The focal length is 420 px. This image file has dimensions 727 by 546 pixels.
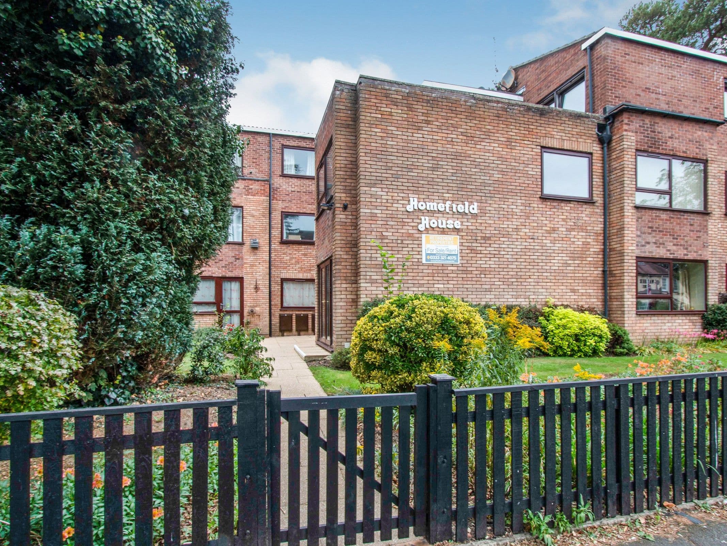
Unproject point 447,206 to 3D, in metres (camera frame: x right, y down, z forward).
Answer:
(1.83, -1.44, 9.14)

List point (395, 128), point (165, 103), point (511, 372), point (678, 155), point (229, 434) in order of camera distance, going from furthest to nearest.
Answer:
point (678, 155), point (395, 128), point (165, 103), point (511, 372), point (229, 434)

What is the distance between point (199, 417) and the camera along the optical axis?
2163 mm

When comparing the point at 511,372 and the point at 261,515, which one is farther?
the point at 511,372

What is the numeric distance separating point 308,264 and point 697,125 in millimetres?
12596

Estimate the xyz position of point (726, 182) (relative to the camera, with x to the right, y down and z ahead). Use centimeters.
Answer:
(989, -247, 1118)

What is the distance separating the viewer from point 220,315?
8434 millimetres

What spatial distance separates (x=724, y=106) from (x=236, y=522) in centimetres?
1520

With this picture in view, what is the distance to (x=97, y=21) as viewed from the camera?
4.57 meters

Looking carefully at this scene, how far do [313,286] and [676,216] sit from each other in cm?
1168

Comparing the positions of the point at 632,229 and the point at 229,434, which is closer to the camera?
the point at 229,434

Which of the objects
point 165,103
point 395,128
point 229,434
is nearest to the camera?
point 229,434

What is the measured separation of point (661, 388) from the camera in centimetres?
290

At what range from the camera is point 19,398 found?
3302 millimetres

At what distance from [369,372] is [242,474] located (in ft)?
9.53

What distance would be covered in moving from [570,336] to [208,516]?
27.3ft

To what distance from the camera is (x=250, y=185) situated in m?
15.8

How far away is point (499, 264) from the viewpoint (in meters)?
9.41

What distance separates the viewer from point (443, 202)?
359 inches

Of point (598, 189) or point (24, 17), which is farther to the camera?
point (598, 189)

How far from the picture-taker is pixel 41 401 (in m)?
3.39

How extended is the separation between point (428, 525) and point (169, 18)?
19.1 feet

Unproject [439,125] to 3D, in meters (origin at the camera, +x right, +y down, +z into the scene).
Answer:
(1.68, -3.23, 9.20)
